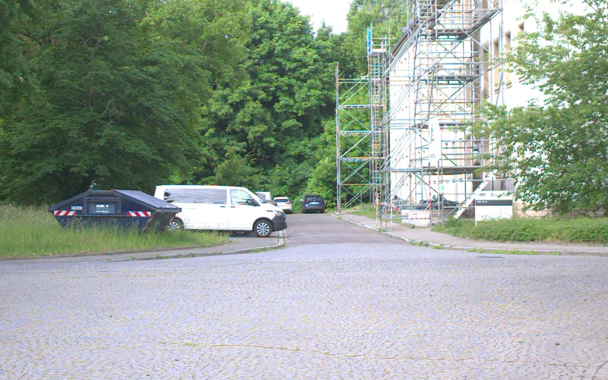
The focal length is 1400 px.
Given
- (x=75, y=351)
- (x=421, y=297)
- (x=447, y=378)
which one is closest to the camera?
(x=447, y=378)

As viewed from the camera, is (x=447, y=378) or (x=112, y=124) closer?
(x=447, y=378)

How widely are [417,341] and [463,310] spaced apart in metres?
3.63

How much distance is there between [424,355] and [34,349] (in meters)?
3.80

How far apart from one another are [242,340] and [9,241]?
22870mm

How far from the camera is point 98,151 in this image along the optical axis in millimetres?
67723

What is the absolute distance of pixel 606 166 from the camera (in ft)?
132

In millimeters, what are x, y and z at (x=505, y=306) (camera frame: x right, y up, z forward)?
(2631, -1517, 18310)

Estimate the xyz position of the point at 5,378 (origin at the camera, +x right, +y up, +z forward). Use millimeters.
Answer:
(-2481, -1555, 11613)

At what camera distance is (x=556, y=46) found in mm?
48160

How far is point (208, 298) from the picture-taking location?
785 inches

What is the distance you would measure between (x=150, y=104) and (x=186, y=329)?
58029 mm

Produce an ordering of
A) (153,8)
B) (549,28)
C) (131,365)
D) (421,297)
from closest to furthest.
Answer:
(131,365)
(421,297)
(549,28)
(153,8)

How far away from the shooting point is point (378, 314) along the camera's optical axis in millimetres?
17159

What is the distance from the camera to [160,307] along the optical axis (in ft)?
60.9

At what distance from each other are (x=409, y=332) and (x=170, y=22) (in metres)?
65.4

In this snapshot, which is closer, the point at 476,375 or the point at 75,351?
the point at 476,375

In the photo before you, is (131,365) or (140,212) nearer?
(131,365)

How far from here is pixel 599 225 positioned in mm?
38175

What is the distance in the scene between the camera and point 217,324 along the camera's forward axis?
52.0ft

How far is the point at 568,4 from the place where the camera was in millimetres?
47037

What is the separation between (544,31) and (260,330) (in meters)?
29.7

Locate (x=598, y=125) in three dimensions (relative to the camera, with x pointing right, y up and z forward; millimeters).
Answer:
(8563, 1858, 40846)
